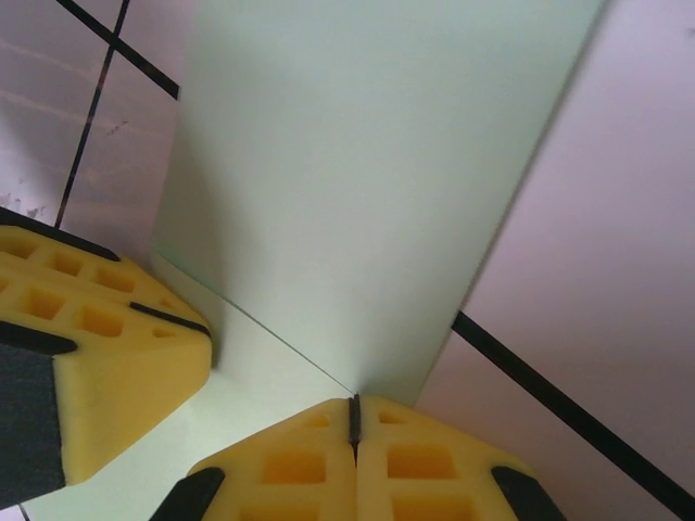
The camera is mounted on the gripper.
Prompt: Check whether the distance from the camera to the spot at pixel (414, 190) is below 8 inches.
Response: Yes.

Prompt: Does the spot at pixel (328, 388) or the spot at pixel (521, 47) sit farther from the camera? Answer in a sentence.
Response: Between the spot at pixel (521, 47) and the spot at pixel (328, 388), the one that lies farther from the camera is the spot at pixel (328, 388).

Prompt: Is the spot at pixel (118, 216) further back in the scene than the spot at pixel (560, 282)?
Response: Yes.

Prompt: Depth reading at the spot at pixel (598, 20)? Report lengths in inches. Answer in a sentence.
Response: The depth of the spot at pixel (598, 20) is 2.7 inches.

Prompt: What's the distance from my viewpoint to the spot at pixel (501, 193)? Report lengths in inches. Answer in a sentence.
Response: The spot at pixel (501, 193) sits 3.0 inches from the camera.

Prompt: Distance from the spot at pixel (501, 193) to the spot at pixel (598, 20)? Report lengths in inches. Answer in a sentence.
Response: Between the spot at pixel (598, 20) and the spot at pixel (501, 193), the distance is 1.2 inches.

